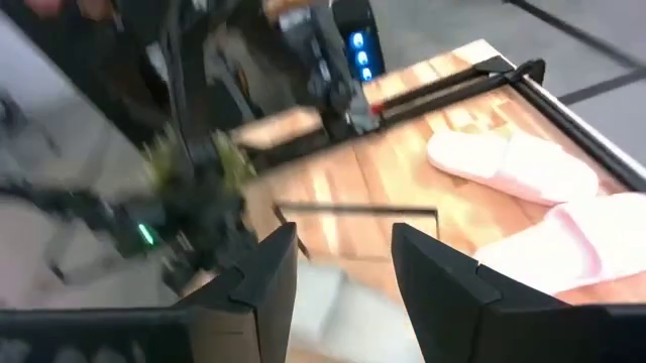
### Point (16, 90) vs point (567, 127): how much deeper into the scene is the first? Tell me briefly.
276.1 cm more distance.

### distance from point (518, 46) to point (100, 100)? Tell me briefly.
It comes to 233.9 cm.

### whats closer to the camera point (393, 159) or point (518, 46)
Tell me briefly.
It looks like point (393, 159) is nearer.

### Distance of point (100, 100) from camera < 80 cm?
yes

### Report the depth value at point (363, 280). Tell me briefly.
Looks like 50.8 cm.

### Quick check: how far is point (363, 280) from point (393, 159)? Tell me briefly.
My estimate is 25.4 cm.

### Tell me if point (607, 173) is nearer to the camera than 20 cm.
no

